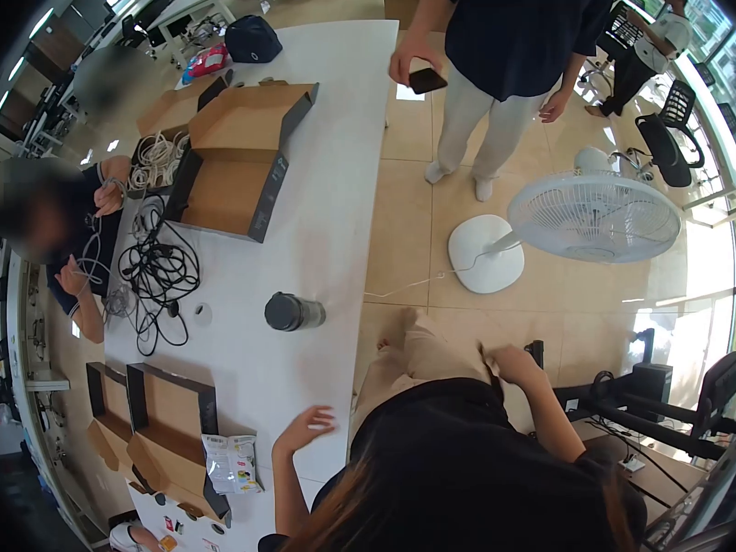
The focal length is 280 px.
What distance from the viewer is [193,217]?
71.3 cm

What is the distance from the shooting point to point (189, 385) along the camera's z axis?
0.654 meters

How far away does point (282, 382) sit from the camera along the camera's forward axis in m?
0.626

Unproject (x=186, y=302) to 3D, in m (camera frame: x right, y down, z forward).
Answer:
(-0.516, 0.076, 0.676)

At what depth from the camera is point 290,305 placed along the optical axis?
441mm

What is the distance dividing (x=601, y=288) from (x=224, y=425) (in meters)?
1.964

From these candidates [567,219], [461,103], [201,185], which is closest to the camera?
[567,219]

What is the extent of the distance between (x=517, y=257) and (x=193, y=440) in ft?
5.200

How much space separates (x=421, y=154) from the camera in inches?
58.73

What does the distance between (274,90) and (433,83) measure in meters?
0.565

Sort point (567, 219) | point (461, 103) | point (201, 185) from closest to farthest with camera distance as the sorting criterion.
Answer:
point (567, 219) < point (201, 185) < point (461, 103)

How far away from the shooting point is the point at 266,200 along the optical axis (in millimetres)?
640

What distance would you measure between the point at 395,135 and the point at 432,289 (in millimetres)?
987

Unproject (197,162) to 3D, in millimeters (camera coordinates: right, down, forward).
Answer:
(-556, -363, 738)

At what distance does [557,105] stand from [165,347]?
4.801 feet

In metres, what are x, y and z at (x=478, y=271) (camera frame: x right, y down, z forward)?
(0.549, -0.023, 1.331)

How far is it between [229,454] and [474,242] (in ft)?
4.301

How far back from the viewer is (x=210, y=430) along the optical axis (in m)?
0.591

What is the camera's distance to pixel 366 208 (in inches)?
26.00

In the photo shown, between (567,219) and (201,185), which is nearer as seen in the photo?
(567,219)

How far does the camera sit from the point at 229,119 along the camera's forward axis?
69.0 cm
